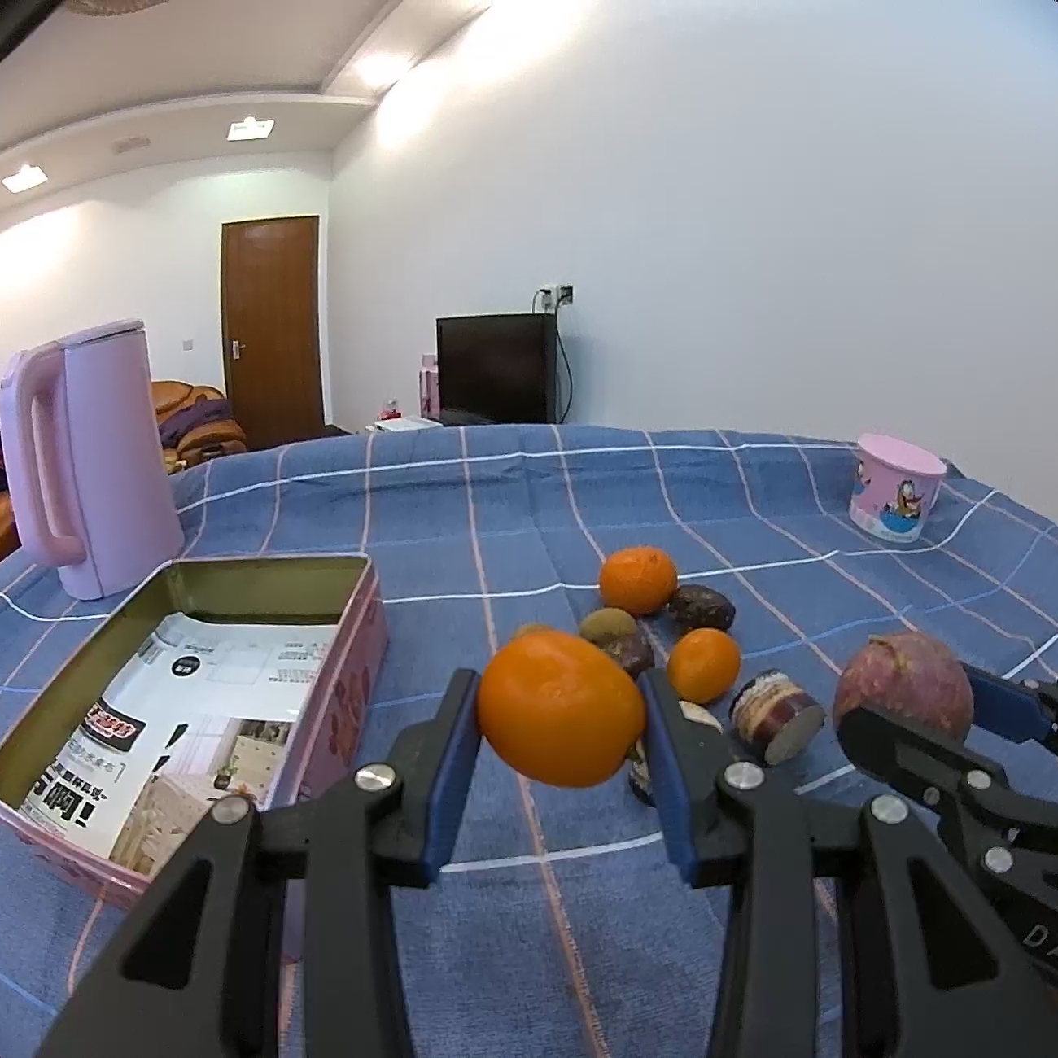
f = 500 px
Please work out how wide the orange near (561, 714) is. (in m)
0.037 meters.

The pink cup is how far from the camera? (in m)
0.387 meters.

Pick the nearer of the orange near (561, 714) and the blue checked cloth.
The orange.

